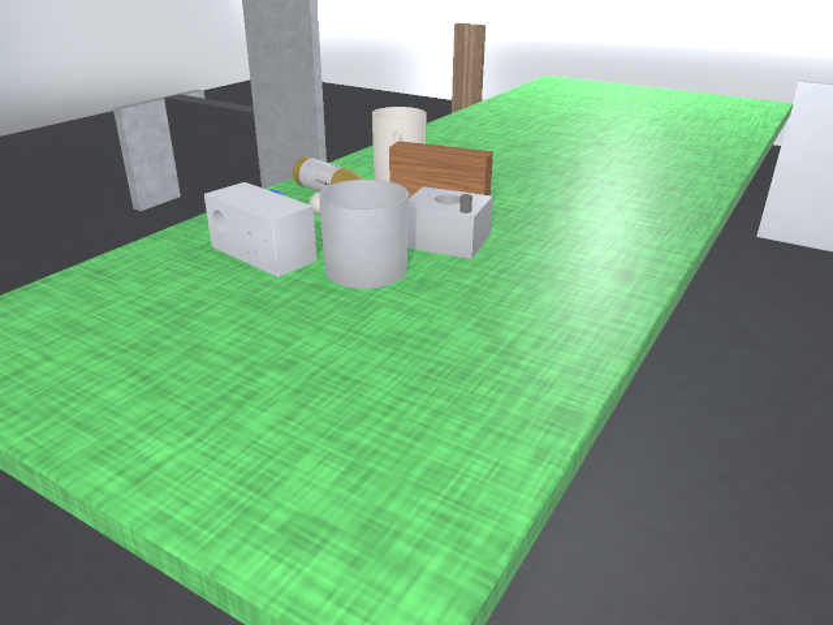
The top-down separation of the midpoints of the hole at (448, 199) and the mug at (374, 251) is 13 centimetres.
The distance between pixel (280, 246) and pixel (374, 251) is 11 centimetres.
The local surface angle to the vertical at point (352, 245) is 1 deg.
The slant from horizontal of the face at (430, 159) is 89 deg.
